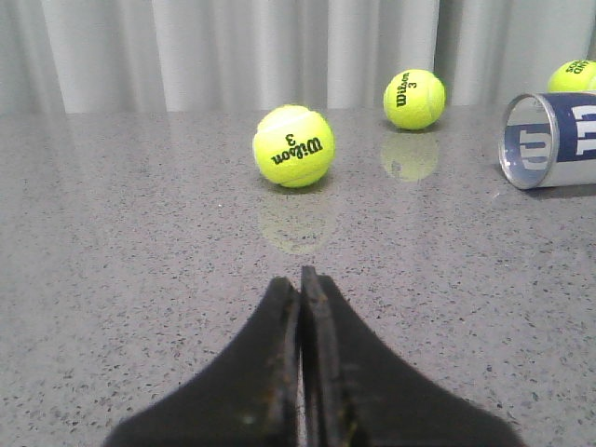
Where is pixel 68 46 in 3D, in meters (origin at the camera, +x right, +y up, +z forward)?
(-0.295, 0.204, 0.595)

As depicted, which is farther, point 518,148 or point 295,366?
point 518,148

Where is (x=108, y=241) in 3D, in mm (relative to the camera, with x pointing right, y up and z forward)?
(-127, -24, 308)

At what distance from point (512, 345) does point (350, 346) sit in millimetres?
167

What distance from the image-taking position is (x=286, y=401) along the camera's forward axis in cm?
7.2

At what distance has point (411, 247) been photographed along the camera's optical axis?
292 mm

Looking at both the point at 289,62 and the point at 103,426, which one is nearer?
the point at 103,426

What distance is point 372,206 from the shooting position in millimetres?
348

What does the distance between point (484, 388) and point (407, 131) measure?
375 millimetres

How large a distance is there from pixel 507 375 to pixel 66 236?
0.280m

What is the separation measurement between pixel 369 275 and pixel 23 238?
23.4cm

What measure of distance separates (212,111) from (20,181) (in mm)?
280

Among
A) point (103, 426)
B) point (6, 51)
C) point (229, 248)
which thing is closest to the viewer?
point (103, 426)

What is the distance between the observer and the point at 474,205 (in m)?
0.345

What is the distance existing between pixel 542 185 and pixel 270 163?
201 mm

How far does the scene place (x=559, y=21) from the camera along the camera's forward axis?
58.6cm

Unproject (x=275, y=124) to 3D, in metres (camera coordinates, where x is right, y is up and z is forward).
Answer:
(-0.018, 0.061, 0.347)

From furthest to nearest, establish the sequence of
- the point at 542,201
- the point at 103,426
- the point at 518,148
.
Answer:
the point at 518,148
the point at 542,201
the point at 103,426

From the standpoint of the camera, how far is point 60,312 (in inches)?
9.52

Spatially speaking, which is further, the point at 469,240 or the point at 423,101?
the point at 423,101

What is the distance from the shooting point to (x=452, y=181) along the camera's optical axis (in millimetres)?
390

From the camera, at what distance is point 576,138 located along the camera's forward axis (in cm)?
29.8

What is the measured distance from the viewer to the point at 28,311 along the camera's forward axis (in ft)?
0.796
